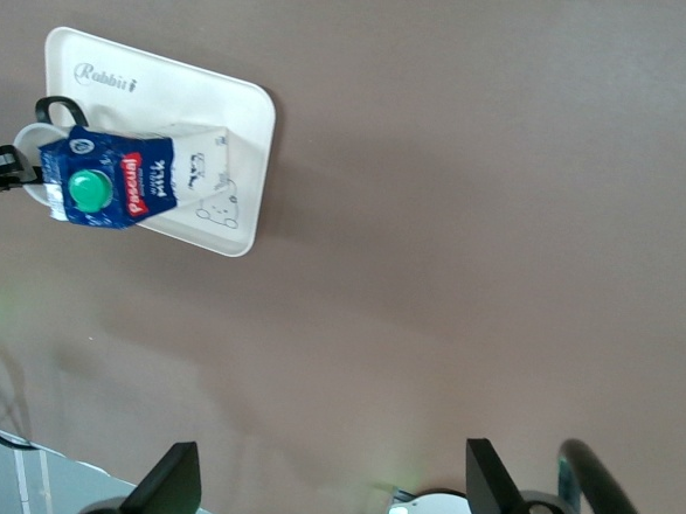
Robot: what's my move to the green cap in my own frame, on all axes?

left: 0.221 m / up: 0.111 m / forward: 0.240 m

